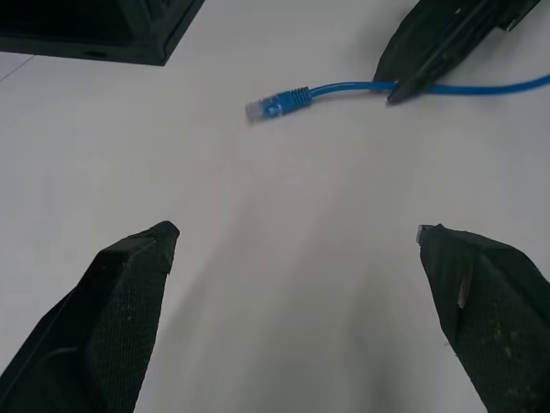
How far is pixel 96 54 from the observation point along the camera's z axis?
0.933 feet

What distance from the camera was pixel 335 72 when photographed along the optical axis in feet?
0.775

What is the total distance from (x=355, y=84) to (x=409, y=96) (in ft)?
0.108

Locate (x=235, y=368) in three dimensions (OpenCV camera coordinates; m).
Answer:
(-0.016, 0.065, 0.143)

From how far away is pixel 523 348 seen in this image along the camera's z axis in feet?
0.205

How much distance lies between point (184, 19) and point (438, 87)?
20.0cm

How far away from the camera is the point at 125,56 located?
0.272 meters

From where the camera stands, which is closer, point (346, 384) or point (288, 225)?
point (346, 384)

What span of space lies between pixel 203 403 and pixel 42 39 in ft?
1.047

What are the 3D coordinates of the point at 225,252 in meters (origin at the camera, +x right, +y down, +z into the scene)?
(-0.024, 0.023, 0.174)

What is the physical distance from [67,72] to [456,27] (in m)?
0.267

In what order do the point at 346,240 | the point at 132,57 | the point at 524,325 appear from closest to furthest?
1. the point at 524,325
2. the point at 346,240
3. the point at 132,57

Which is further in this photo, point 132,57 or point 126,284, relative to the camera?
point 132,57

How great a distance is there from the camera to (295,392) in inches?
5.38

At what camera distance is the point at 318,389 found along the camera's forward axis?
0.136 meters

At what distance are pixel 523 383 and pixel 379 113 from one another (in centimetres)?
17.5

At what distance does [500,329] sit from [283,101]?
0.180 m

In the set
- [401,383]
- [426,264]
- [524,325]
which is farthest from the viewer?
[401,383]

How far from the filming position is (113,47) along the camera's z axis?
27.5 cm

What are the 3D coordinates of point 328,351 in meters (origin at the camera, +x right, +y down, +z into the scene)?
(0.021, 0.058, 0.144)

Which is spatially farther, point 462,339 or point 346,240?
point 346,240

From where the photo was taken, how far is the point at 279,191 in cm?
19.2

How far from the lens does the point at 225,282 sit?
16.6 centimetres
